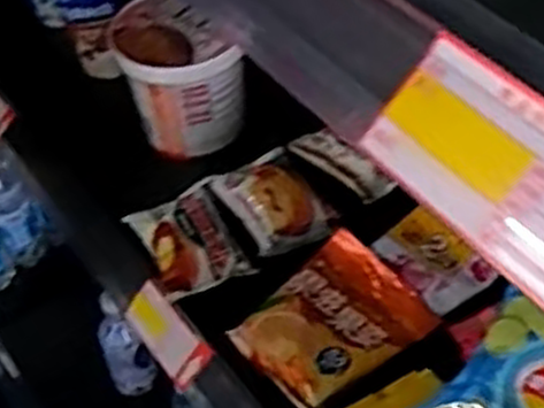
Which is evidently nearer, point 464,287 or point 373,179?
point 464,287

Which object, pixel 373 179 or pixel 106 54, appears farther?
pixel 106 54

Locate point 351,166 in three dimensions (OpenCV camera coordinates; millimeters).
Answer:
(63, -30, 721)

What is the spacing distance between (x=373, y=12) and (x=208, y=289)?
421 mm

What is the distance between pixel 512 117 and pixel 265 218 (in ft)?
1.518

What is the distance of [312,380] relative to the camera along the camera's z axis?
0.597 metres

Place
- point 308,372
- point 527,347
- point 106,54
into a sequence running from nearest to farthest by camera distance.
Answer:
point 527,347, point 308,372, point 106,54

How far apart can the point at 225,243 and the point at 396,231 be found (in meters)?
0.130

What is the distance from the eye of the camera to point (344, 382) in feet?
1.975

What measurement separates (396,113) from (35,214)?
3.954 feet

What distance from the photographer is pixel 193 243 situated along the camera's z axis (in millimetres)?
670

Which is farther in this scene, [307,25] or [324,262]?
[324,262]

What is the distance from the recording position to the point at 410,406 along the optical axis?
0.548 meters

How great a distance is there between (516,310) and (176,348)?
0.266m

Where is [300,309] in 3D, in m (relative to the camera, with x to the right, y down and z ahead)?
(0.020, 0.075, 0.633)

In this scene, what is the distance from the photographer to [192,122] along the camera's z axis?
0.737 meters

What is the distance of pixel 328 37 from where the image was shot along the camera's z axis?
0.280 m

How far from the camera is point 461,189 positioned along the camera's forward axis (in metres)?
0.230

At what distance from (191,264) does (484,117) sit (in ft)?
1.487

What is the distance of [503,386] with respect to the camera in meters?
0.513

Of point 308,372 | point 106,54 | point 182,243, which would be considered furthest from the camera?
point 106,54

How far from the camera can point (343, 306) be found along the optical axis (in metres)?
0.633

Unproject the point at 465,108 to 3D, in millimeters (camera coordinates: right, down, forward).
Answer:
(50, -25, 236)
